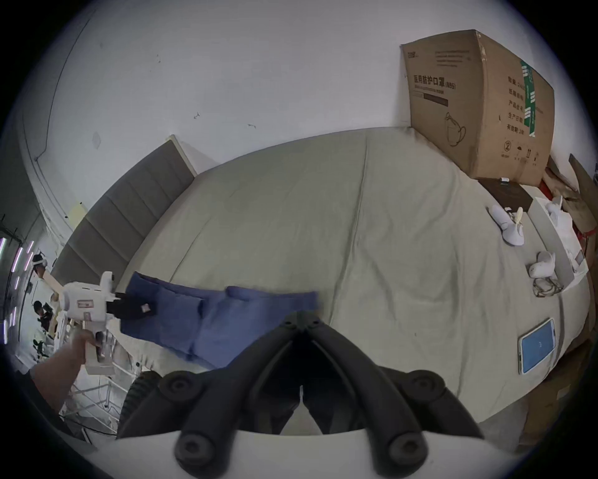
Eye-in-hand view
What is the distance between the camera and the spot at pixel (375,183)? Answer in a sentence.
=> It's about 17.9 inches away.
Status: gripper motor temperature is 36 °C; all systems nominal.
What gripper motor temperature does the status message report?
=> The reported gripper motor temperature is 36 °C.
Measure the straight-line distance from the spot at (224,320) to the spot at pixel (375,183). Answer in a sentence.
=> I'd say 19.8 inches.
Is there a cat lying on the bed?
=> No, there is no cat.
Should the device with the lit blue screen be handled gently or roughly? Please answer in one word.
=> Gently
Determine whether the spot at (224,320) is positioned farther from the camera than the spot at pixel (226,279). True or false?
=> false
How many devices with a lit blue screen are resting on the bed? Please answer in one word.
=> One
